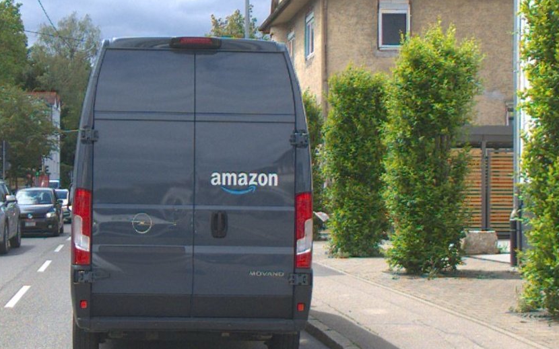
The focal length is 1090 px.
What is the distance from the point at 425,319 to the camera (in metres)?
12.2

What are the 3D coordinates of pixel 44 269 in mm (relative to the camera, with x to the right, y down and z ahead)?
(-4534, 1748, 20658)

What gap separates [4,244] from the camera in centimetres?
2500

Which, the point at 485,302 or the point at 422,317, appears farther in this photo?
the point at 485,302

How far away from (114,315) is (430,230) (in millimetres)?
9831

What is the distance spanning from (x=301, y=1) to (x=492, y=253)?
722 inches

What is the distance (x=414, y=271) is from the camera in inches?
708

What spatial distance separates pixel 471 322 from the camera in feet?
39.0

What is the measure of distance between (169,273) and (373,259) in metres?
13.3

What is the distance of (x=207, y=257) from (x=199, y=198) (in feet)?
1.52

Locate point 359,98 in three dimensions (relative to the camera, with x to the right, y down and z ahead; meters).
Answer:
(1.60, -1.46, 22.16)

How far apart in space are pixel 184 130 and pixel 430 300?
6.14 meters

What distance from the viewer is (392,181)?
18109 millimetres

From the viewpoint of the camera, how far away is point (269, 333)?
8.65 metres

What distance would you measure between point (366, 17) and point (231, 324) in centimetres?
2898

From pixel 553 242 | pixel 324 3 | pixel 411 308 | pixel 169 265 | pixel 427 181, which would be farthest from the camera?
pixel 324 3

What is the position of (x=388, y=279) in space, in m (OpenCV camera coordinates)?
(1.65, 1.54, 16.91)

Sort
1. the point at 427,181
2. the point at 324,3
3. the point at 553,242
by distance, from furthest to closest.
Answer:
1. the point at 324,3
2. the point at 427,181
3. the point at 553,242

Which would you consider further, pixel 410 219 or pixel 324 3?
pixel 324 3

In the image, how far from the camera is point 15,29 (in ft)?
257

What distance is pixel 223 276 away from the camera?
28.6 ft

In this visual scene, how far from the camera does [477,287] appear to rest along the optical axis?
1543 centimetres

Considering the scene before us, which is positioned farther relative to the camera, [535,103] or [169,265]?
[535,103]
